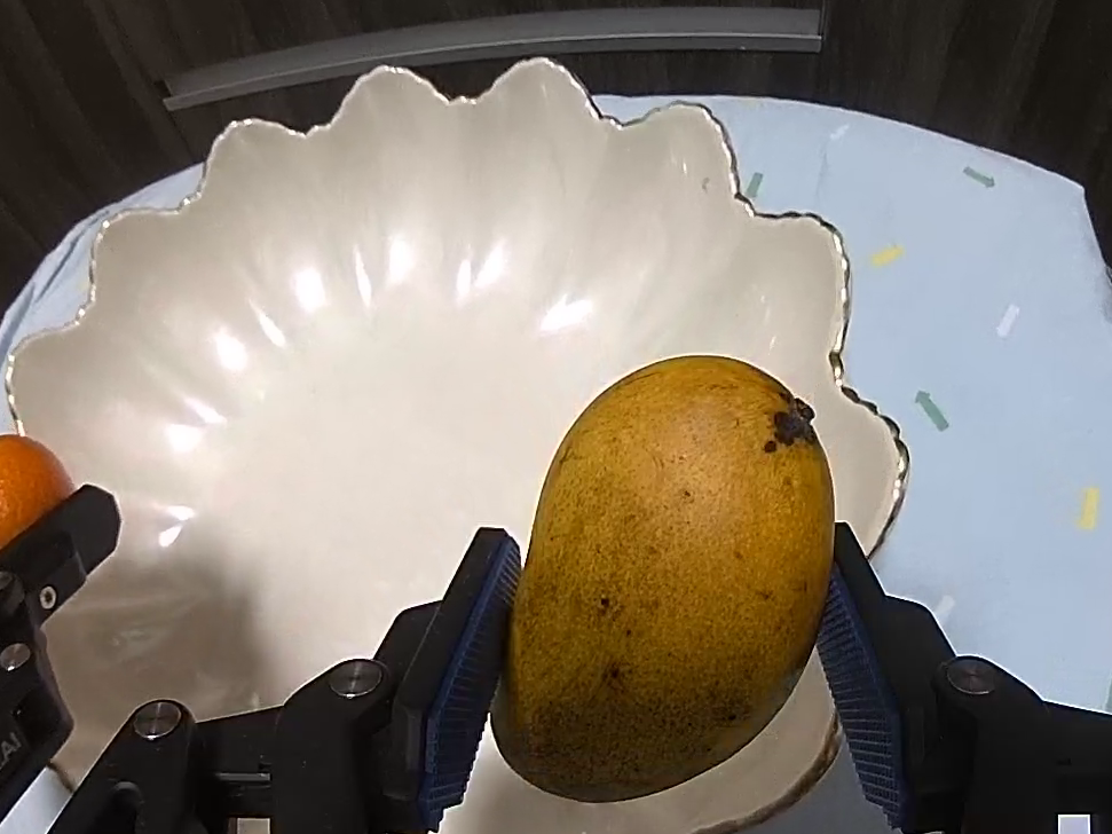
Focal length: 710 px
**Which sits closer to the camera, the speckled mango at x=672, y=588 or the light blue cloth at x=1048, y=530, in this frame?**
The speckled mango.

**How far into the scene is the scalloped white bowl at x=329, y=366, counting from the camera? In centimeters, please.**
Roughly 24.1 centimeters from the viewpoint.

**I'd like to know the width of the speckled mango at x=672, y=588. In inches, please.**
1.7 inches wide.

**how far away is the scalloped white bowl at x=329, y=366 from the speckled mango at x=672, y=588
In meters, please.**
Approximately 0.197 meters.

